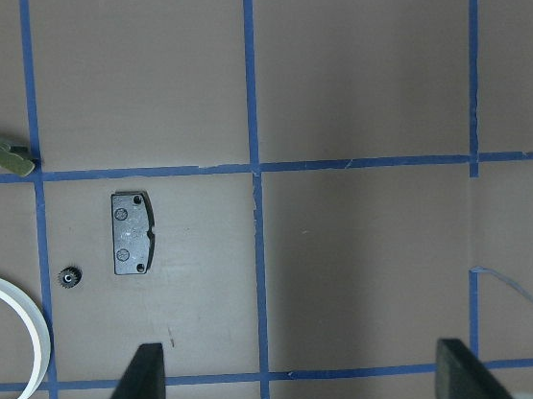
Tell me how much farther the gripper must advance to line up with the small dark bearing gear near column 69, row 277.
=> 32.6cm.
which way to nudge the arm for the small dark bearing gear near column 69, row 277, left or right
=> Left.
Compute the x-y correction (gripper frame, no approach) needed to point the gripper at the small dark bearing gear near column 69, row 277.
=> 22.7cm to the left, 7.4cm down.
